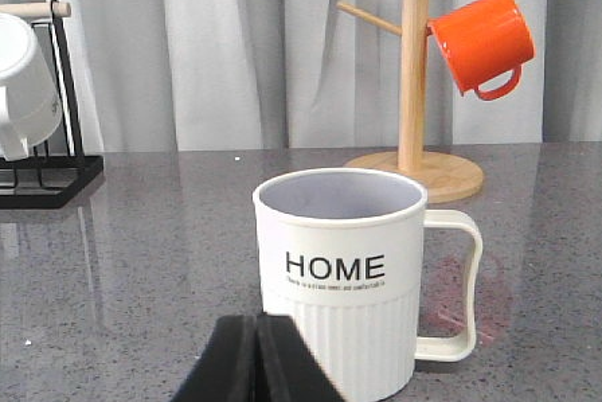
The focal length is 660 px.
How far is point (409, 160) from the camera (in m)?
0.64
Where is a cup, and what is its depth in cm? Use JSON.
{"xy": [339, 229], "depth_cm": 28.2}
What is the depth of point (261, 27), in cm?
75.0
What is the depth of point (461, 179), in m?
0.61
